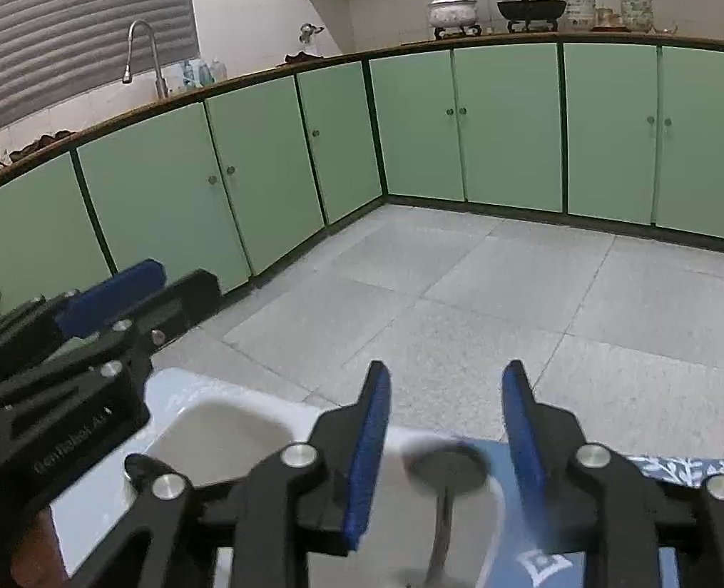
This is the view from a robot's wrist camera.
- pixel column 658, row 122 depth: 1155 millimetres
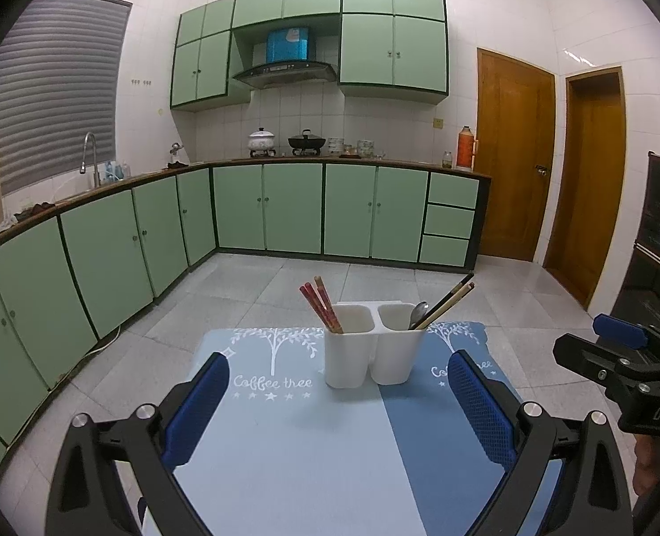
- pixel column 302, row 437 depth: 321 millimetres
